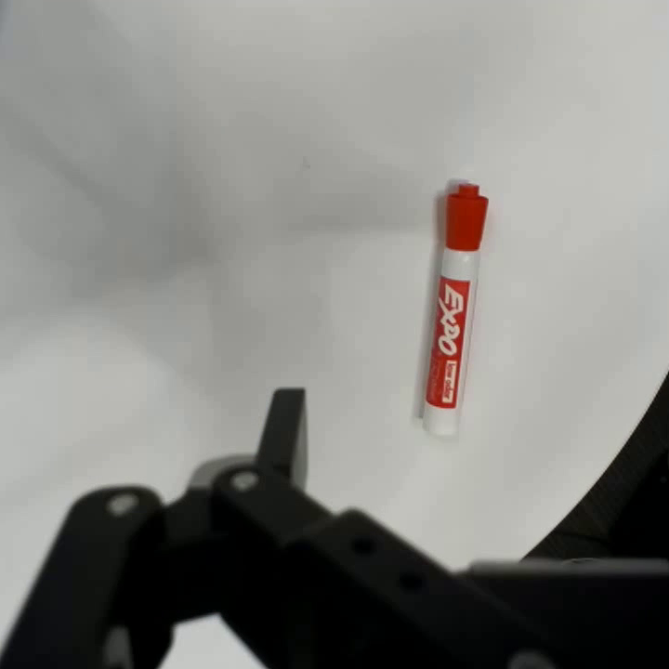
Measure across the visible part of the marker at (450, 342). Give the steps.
Physical size ≈ 12.6 cm
Endpoints: (440, 435), (469, 184)
Apparent size = √((469 - 440)² + (435 - 184)²) = 253 px
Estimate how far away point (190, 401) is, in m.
0.333
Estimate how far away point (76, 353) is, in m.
0.318
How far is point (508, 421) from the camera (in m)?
0.358
